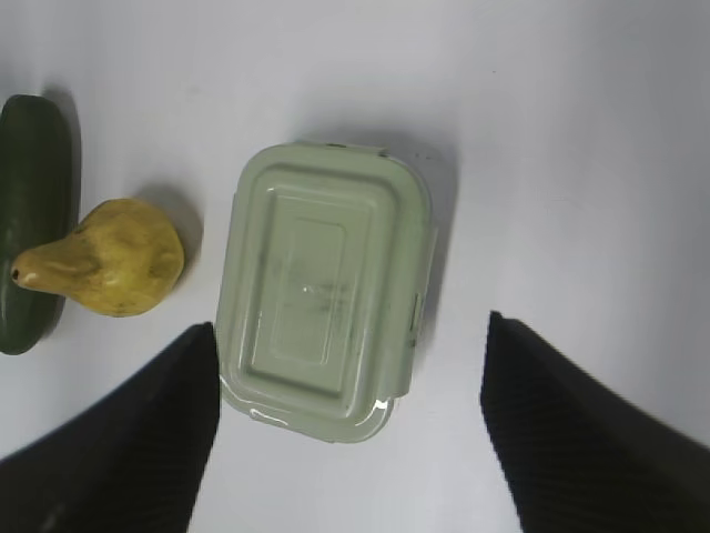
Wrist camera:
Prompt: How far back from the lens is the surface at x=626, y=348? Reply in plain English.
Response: Along the camera's viewing axis, the surface at x=626, y=348 is 10.8 in out.

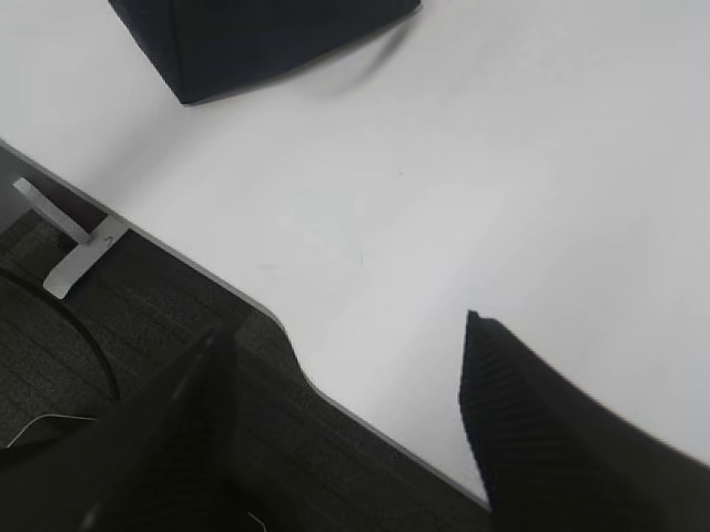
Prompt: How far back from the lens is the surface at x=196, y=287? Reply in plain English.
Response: Along the camera's viewing axis, the surface at x=196, y=287 is 46.1 in out.

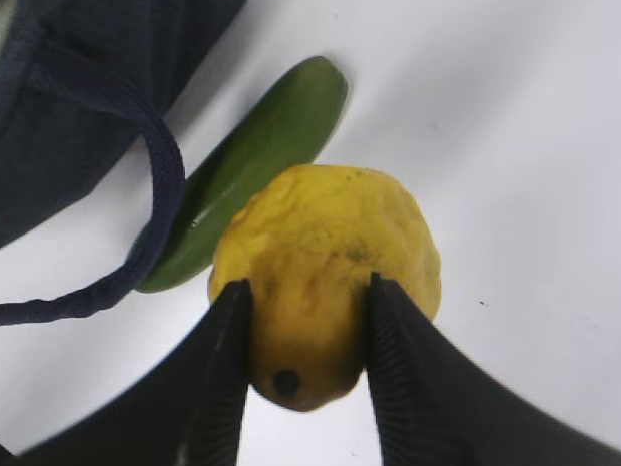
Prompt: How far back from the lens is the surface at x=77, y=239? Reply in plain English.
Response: Along the camera's viewing axis, the surface at x=77, y=239 is 12.8 in out.

